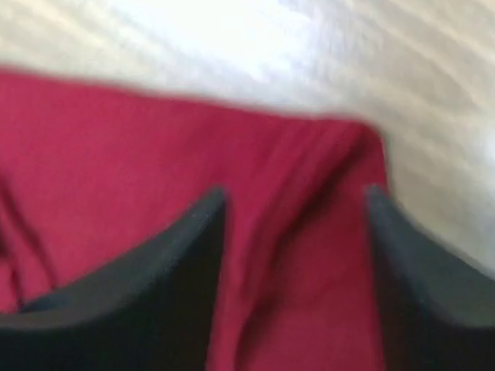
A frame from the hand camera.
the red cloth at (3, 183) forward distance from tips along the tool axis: 45 mm
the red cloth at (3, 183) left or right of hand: left
